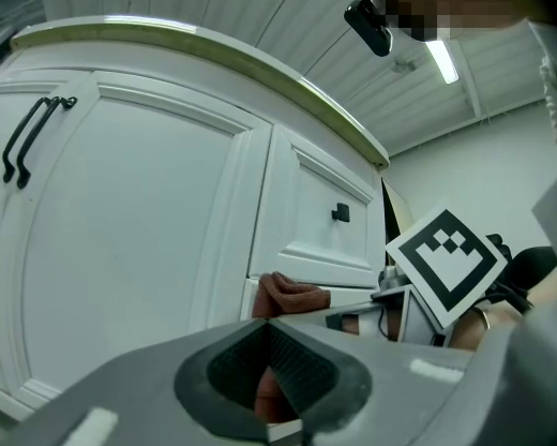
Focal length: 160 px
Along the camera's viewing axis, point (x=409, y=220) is 75.1 in out.
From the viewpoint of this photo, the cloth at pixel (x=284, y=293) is 5.3 in away.
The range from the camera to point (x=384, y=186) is 71.0 in.
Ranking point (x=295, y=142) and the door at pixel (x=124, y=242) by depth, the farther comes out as point (x=295, y=142).
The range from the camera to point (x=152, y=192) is 5.3 in.
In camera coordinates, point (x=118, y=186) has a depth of 4.5 in.
